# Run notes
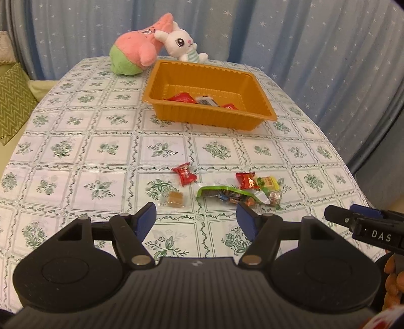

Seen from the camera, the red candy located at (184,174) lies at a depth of 28 centimeters.
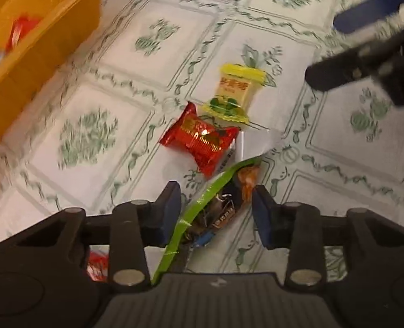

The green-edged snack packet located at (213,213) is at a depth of 16 centimeters.
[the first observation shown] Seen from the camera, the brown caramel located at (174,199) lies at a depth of 26 centimeters.
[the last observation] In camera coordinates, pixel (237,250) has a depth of 17 centimeters.
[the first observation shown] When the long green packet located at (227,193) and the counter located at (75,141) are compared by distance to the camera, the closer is the long green packet.
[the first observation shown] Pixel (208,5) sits 58 centimeters from the camera.
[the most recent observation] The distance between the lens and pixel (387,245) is 8 centimeters.
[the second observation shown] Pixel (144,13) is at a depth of 24 centimeters.
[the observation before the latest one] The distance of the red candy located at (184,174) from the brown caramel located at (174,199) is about 4 centimeters.
